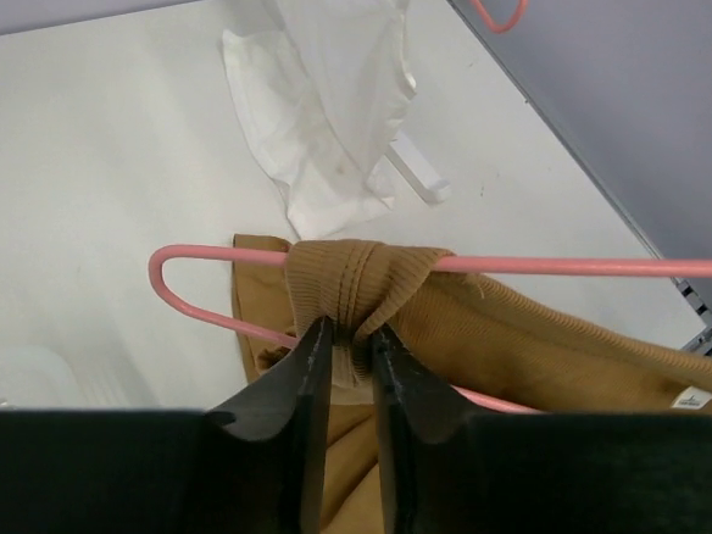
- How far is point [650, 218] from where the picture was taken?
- 696mm
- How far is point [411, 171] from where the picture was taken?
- 576mm
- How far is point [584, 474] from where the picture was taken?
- 32mm
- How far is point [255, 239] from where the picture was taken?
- 503mm
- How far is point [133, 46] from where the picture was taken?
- 576mm
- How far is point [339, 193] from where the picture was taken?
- 555mm
